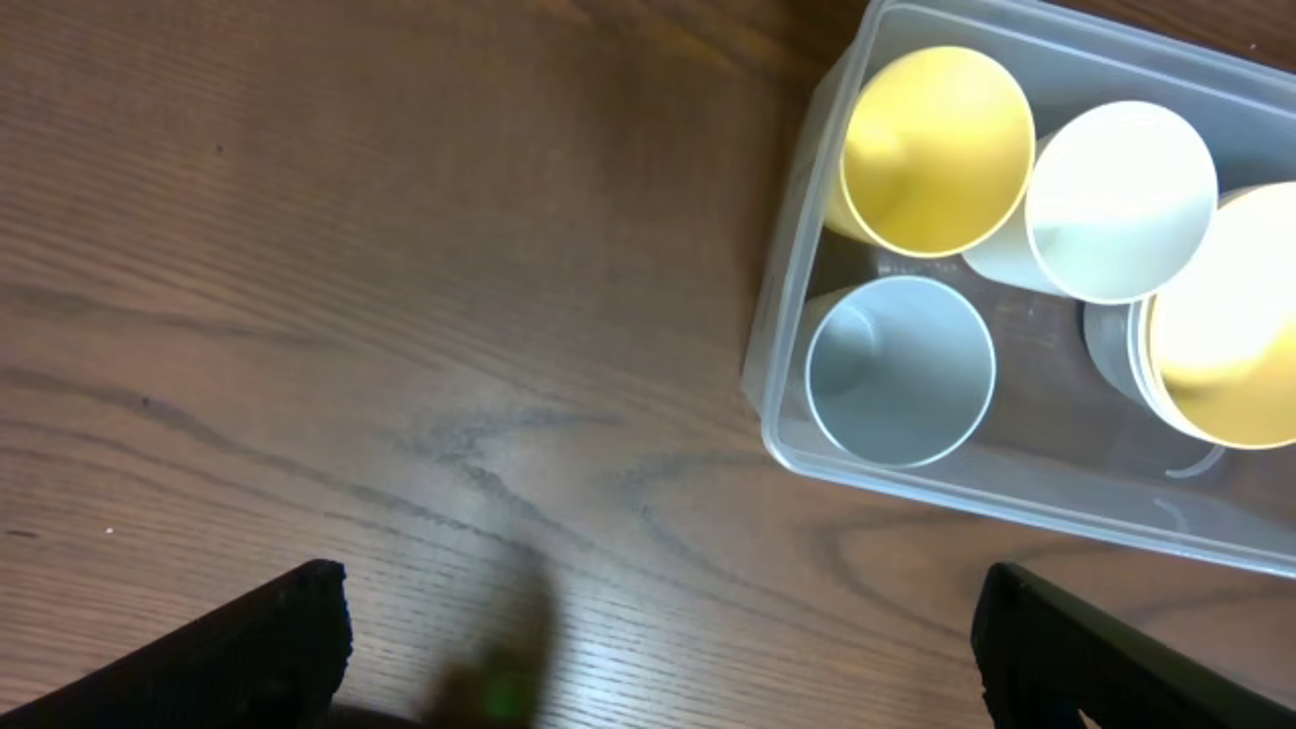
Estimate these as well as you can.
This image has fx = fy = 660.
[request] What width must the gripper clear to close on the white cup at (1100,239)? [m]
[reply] Roughly 0.071m.
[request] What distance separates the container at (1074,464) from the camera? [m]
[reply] Roughly 0.361m.
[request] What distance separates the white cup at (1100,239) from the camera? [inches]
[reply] Roughly 10.6in.
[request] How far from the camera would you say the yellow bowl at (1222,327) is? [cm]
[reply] Roughly 33.2cm.
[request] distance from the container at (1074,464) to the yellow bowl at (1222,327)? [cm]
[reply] Roughly 9.8cm.
